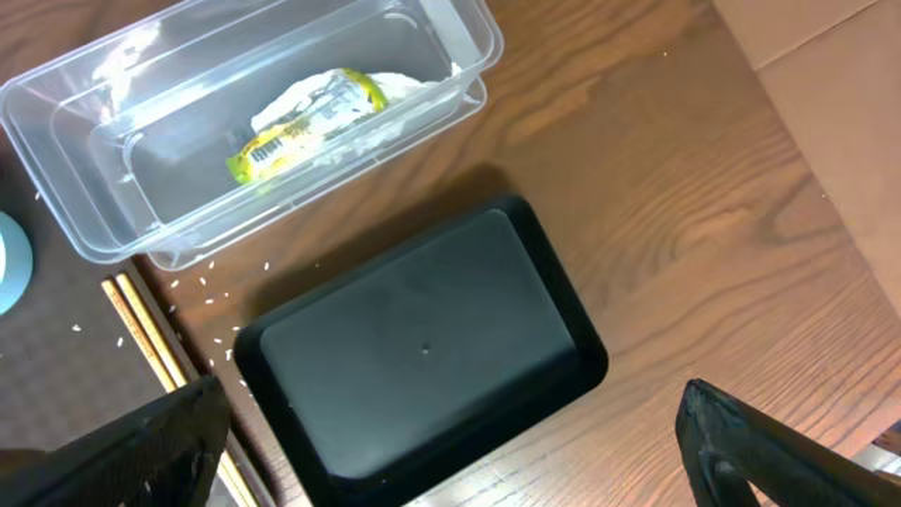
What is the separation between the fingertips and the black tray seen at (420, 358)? 31.8 cm
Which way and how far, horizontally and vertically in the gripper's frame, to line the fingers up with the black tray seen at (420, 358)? left: 2.5 cm; down: 18.4 cm
